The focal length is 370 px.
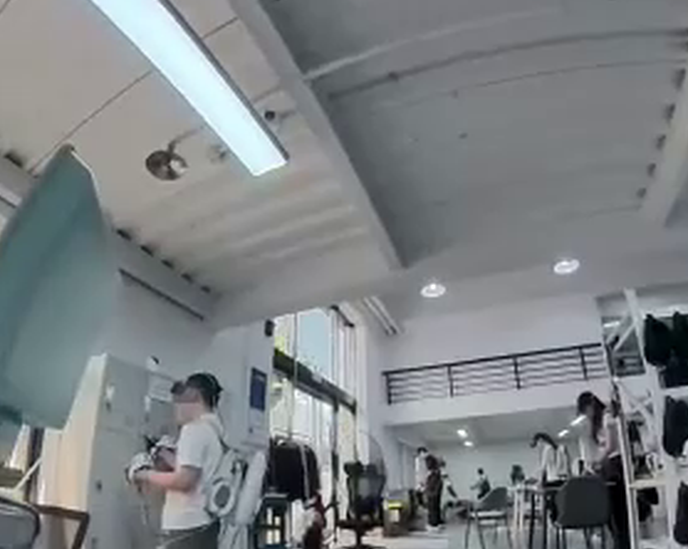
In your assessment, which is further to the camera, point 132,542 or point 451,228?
point 451,228

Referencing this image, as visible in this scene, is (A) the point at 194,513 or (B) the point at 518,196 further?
(B) the point at 518,196

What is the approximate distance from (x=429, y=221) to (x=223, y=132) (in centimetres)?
163.4

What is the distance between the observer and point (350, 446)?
4.31 metres

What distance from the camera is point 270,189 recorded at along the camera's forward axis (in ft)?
8.22

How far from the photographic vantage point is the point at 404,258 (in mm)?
2953

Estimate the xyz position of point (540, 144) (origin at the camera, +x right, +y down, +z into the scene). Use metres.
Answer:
(1.148, -0.823, 2.139)

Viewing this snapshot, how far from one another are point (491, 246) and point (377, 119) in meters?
1.29

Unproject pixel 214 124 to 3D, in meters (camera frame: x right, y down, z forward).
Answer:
(-0.562, -0.678, 1.647)

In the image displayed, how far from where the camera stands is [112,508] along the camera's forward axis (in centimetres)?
161.2

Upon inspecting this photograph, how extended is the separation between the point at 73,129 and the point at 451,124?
2117mm

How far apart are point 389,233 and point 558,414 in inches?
136.68

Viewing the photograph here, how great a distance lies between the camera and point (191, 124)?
2045mm

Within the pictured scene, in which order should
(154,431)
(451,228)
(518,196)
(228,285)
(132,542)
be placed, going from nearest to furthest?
(132,542), (154,431), (518,196), (451,228), (228,285)

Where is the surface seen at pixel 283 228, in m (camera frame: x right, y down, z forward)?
(-0.449, -0.349, 2.858)

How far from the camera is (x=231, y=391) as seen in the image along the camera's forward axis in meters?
3.53

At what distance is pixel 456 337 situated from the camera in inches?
190.41

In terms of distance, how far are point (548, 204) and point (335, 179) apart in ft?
4.93

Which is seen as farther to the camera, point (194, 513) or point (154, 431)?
point (154, 431)

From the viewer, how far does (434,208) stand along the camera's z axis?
8.811 ft

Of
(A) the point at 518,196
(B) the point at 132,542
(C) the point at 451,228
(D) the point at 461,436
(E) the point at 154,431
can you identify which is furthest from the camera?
(D) the point at 461,436

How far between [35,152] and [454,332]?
15.393 feet

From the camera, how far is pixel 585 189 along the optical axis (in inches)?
94.58
